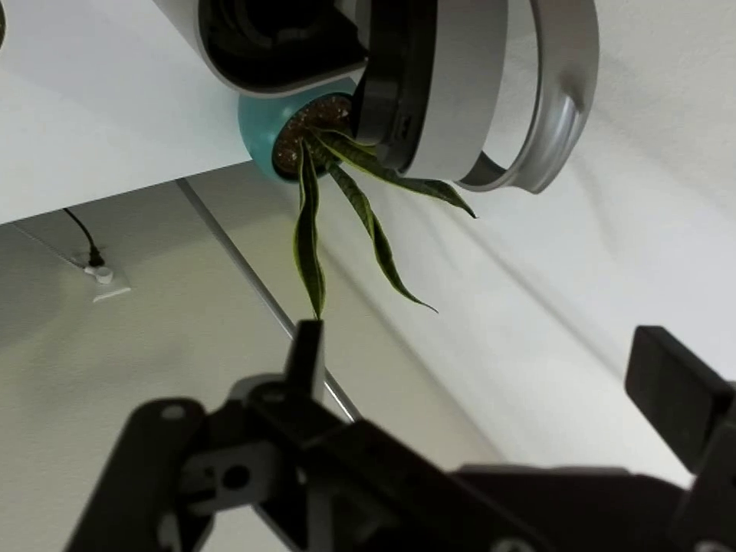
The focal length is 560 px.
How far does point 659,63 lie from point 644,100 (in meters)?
0.042

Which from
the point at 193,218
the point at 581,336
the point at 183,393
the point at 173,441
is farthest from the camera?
the point at 193,218

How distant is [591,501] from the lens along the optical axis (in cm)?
8.9

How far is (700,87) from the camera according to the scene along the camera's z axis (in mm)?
600

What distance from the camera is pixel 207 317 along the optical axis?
4.035 feet

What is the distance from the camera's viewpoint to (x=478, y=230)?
927 mm

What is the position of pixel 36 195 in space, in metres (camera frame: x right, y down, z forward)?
(-0.369, -0.090, 0.634)

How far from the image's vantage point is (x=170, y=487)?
0.089 m

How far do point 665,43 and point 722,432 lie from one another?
25.13 inches

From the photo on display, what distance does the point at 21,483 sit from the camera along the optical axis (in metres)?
0.951

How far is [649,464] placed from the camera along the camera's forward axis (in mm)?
851

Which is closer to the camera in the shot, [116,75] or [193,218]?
[116,75]

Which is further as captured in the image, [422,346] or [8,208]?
[422,346]

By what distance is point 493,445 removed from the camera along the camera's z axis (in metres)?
1.176

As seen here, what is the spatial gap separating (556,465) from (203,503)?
3.421 ft

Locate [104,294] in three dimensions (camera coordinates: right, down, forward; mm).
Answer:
(-548, 39, 1183)

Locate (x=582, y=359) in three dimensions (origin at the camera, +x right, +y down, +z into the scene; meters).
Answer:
(0.336, 0.130, 0.876)

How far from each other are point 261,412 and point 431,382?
3.761ft

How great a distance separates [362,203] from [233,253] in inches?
12.96

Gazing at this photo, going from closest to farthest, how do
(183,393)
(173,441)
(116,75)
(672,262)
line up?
(173,441) < (116,75) < (672,262) < (183,393)

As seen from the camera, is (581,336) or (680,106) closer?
(680,106)

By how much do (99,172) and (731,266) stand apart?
74.1cm

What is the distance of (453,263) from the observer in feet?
3.316
